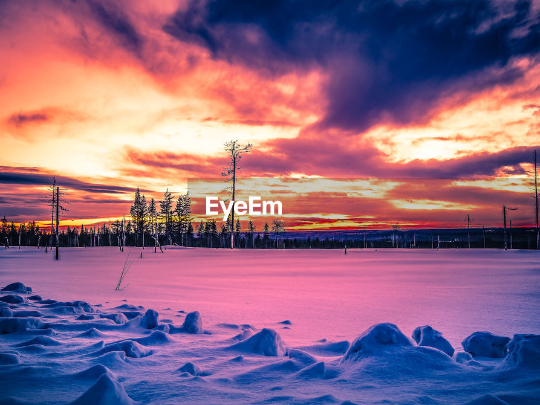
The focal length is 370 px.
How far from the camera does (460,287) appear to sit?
1169 cm

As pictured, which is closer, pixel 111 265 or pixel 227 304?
pixel 227 304

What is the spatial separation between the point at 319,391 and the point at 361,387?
14.4 inches

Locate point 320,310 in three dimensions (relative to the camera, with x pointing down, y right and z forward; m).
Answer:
(2.37, 1.13, 7.85)

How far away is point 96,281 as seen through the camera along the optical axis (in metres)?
14.2

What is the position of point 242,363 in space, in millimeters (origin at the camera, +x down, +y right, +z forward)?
(1672, -272, 3794)

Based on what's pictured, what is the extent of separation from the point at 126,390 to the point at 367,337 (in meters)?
2.27

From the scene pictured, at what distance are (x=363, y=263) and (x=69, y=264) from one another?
20.3 m

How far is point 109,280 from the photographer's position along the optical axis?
569 inches

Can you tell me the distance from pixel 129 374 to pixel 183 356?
746 mm

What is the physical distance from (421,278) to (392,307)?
25.6ft

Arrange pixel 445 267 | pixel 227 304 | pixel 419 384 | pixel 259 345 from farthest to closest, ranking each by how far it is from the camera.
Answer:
1. pixel 445 267
2. pixel 227 304
3. pixel 259 345
4. pixel 419 384

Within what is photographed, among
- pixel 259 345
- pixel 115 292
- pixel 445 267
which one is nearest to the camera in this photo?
pixel 259 345

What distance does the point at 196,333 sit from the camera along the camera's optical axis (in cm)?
521

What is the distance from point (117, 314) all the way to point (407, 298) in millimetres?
7008

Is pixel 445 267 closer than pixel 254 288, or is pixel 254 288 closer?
pixel 254 288

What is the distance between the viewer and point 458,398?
103 inches

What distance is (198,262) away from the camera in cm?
2779

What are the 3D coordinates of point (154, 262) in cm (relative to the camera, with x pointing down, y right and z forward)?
(457, -856, 2845)

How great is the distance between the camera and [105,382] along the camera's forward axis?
8.81ft

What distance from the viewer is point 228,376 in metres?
3.39

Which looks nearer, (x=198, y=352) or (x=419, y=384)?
(x=419, y=384)

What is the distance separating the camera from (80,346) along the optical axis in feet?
14.5
